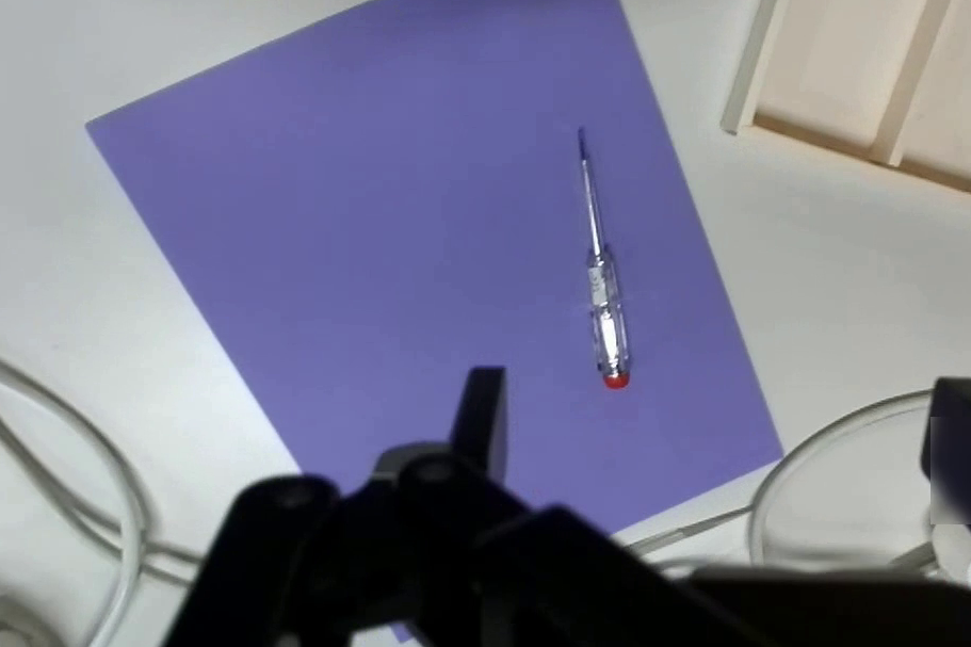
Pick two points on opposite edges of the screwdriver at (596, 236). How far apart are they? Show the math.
Real size ≈ 14.3 cm
Edge pixels: (583, 128), (616, 388)
Size in the image = √((616 − 583)² + (388 − 128)²) = 262 px
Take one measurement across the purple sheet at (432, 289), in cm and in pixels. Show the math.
Real size ≈ 25.7 cm
Edge pixels: (237, 368), (685, 188)
Size in the image = √((685 − 237)² + (368 − 188)²) = 483 px
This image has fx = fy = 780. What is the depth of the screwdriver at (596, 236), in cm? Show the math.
Depth = focal length × real size / size in the image = 780 × 14.3 / 262 = 42.6 cm
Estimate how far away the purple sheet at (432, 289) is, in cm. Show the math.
Depth = focal length × real size / size in the image = 780 × 25.7 / 483 = 41.5 cm
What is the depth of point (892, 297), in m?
0.462
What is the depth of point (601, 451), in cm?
46.2
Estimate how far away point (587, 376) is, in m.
0.447
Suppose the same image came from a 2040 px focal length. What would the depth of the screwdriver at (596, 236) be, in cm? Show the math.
Depth = focal length × real size / size in the image = 2040 × 14.3 / 262 = 111.3 cm
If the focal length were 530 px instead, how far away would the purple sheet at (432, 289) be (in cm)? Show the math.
Depth = focal length × real size / size in the image = 530 × 25.7 / 483 = 28.2 cm
